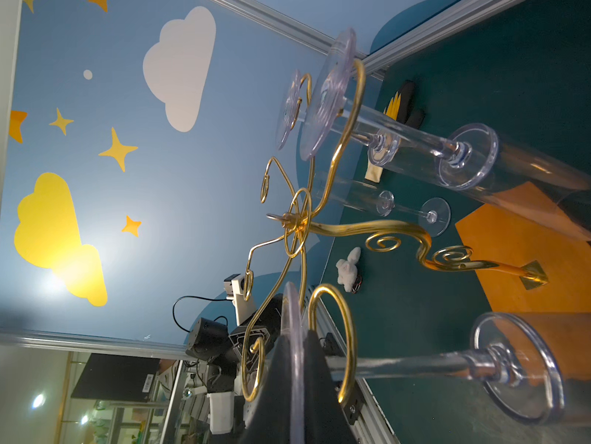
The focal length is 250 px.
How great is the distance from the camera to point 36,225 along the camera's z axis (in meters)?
0.690

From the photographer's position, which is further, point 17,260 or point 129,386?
point 129,386

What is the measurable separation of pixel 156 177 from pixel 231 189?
22.1cm

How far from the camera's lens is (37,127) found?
24.65 inches

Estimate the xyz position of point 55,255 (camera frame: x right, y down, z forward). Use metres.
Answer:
(-0.700, 0.089, 0.723)

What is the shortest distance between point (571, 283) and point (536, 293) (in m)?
0.034

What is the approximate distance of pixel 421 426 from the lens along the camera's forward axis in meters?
0.430

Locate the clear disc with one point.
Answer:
(293, 307)

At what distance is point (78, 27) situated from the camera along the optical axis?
0.585 metres

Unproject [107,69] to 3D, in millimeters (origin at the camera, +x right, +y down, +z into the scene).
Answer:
(-500, -380, 624)

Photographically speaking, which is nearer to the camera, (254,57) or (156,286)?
(254,57)

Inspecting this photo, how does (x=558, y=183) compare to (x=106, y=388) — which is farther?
(x=106, y=388)

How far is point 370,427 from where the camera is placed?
1.744ft

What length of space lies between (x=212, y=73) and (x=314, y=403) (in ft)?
2.618

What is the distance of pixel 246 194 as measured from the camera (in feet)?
2.629

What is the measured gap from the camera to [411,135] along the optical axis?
0.163m

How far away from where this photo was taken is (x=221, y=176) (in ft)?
2.518

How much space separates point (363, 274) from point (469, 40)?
0.518 metres
